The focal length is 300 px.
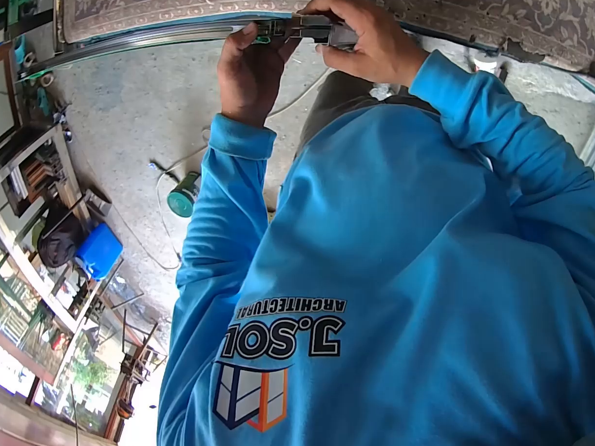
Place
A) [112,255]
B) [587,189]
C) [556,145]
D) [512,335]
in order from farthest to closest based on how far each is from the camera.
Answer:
[112,255] → [556,145] → [587,189] → [512,335]

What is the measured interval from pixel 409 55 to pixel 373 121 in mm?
83

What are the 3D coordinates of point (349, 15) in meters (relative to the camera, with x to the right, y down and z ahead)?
(0.041, -0.197, 0.234)

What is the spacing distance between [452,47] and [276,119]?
812 mm

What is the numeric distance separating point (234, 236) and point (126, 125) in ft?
5.281

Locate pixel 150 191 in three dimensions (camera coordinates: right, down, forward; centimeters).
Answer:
(-96.3, -18.4, 178.4)

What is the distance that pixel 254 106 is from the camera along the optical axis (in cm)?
31.0

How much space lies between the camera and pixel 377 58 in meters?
0.255

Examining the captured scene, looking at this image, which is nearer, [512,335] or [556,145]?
[512,335]

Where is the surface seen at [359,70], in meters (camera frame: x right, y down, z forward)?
(0.058, -0.153, 0.268)

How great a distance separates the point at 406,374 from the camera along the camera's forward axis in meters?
0.143

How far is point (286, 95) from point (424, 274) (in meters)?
1.194

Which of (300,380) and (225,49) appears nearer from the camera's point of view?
(300,380)

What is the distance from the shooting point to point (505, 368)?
120 mm

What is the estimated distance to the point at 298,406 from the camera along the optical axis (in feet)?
0.489

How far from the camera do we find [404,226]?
22.3cm

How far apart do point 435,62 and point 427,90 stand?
0.033 meters

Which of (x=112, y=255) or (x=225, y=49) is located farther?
(x=112, y=255)

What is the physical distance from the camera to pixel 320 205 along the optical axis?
0.266 metres

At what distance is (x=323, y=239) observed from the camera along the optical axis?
243mm

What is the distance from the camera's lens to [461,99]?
9.67 inches

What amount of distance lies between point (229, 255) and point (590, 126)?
163.5 cm

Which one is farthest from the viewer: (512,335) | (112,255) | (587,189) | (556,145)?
(112,255)
